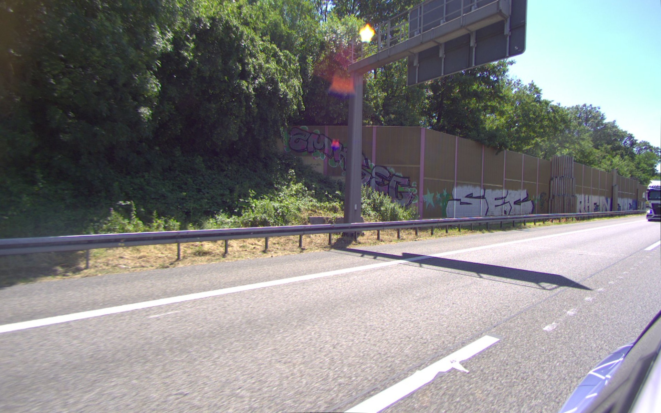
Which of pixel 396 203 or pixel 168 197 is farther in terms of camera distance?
pixel 396 203

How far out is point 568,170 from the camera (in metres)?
36.4

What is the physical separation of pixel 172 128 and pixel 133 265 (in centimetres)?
734

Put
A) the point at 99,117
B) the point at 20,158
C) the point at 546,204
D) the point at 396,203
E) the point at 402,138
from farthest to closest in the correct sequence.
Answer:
the point at 546,204 → the point at 402,138 → the point at 396,203 → the point at 99,117 → the point at 20,158

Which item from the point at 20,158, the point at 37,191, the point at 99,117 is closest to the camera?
the point at 37,191

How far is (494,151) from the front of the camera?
27.3 m

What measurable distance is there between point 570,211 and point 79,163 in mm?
34658

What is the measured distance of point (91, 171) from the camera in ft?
35.1

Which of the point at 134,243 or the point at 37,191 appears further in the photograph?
the point at 37,191

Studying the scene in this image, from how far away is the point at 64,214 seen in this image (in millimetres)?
9351

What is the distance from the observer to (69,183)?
11437 millimetres

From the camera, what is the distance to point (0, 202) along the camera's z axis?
359 inches

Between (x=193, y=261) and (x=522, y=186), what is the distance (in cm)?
3100

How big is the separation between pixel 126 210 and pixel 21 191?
8.57ft

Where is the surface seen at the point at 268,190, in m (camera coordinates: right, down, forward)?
(-2.61, -0.54, 15.54)

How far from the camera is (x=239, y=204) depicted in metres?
12.9

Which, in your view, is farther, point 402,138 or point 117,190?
point 402,138

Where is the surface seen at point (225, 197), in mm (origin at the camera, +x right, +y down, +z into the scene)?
(-3877, -207, 13195)

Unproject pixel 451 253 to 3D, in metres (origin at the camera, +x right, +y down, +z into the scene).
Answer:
(3.67, 1.44, 9.99)

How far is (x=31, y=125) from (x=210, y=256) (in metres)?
7.44

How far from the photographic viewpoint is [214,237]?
366 inches

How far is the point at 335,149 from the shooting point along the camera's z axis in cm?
2129

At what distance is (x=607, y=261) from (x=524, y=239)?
5.38 meters
